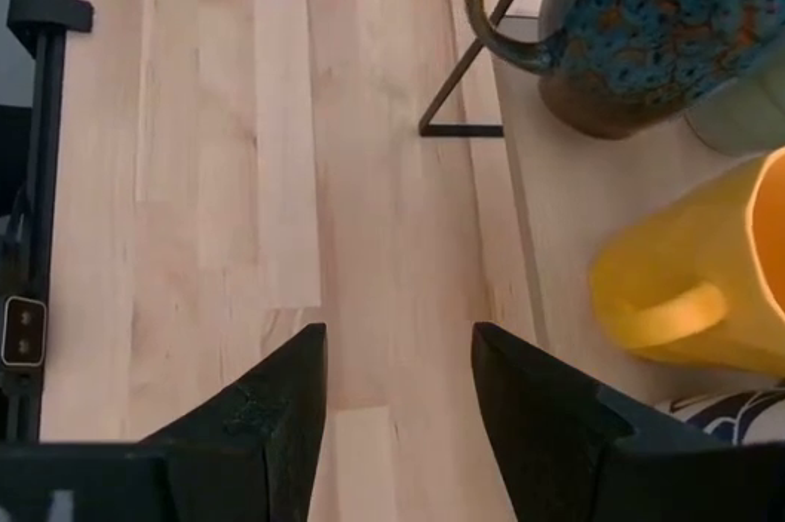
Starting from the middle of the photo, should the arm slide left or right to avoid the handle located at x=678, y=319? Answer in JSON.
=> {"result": "left"}
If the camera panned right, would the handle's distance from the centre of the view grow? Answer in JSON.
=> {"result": "no"}
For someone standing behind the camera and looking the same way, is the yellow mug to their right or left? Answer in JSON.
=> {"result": "right"}
